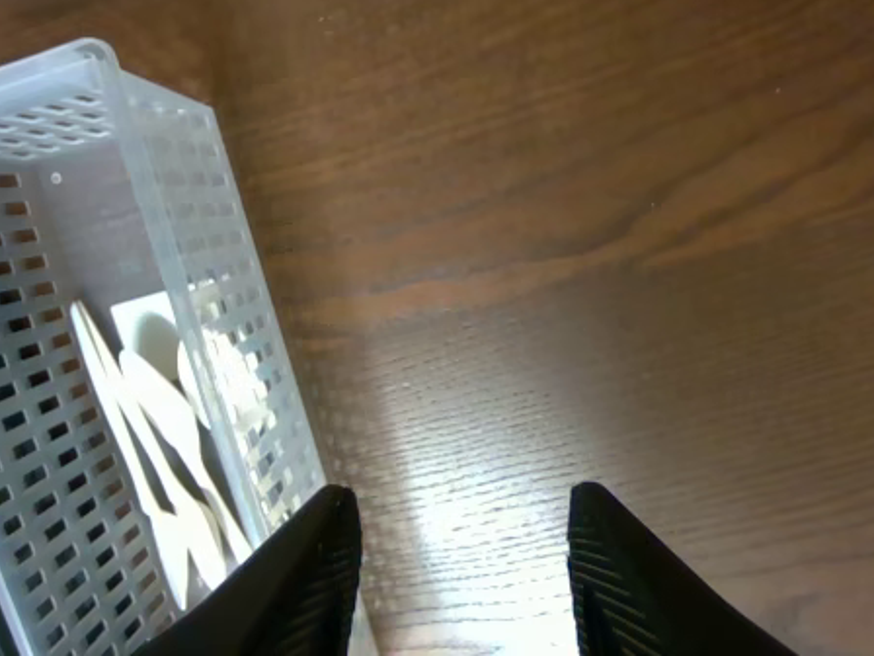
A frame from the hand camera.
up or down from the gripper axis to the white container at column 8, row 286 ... down
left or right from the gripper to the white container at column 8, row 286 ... left
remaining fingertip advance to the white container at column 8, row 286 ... 194 mm
